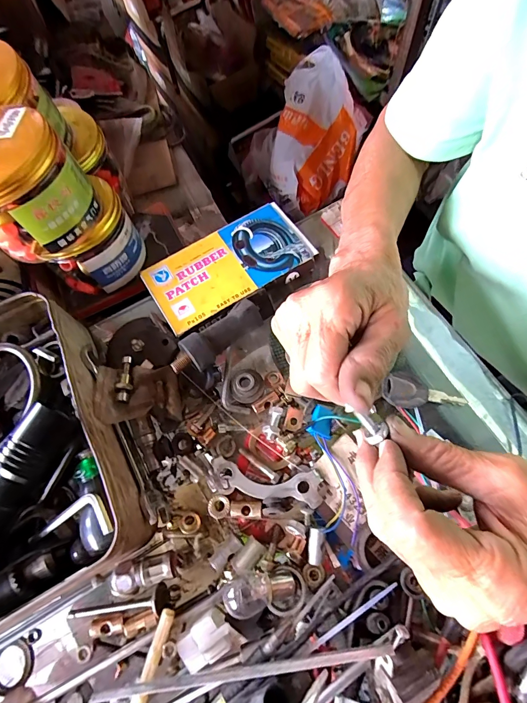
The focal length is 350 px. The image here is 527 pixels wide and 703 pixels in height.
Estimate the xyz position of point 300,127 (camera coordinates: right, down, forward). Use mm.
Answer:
(102, -611, 956)

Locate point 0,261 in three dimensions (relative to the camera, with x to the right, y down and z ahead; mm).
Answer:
(-215, -74, 286)

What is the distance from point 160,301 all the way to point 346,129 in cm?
92.1

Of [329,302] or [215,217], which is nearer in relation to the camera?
[329,302]

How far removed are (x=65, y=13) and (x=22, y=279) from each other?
67.7 cm

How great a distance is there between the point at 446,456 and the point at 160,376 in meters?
0.203

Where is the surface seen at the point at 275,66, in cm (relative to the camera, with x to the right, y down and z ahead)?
(4.4, -105.6, 130.1)

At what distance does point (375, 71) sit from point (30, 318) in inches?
36.70

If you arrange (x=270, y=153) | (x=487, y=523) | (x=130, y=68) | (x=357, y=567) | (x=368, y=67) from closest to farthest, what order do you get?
(x=487, y=523)
(x=357, y=567)
(x=130, y=68)
(x=368, y=67)
(x=270, y=153)

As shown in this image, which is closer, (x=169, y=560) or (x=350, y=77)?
(x=169, y=560)

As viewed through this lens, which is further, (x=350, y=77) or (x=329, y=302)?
(x=350, y=77)

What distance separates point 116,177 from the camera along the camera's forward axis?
0.358m

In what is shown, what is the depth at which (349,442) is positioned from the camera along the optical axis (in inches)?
10.14

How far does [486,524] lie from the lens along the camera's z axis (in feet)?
0.510

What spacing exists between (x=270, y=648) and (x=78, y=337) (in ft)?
0.829

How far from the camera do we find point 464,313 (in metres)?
0.361

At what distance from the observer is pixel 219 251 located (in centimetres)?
31.1

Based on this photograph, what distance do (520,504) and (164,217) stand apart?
14.35 inches

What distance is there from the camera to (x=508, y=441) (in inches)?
10.23

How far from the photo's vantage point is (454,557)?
13.5 cm

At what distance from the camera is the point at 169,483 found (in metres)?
0.264

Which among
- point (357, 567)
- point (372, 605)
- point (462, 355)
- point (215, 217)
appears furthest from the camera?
point (215, 217)

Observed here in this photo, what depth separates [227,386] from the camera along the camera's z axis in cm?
27.9
